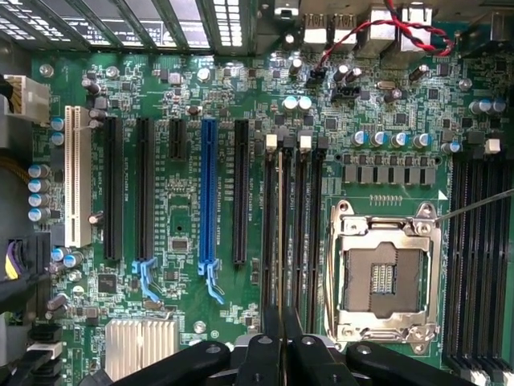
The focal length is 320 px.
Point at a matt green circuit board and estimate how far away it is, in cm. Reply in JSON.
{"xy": [249, 88], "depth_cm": 20.5}
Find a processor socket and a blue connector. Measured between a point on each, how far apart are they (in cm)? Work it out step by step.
Processor socket: at (384, 259), depth ≈ 20.9 cm
Blue connector: at (207, 261), depth ≈ 19.9 cm
Gap across the image ≈ 11.6 cm
Depth gap = 20.9 - 19.9 = 1.0 cm
Distance = sqrt(gap across the image^2 + depth gap^2) = sqrt(11.6^2 + 1.0^2) = 11.6 cm
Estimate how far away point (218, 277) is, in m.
0.210
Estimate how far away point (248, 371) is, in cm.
8.7
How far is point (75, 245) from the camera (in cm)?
19.2
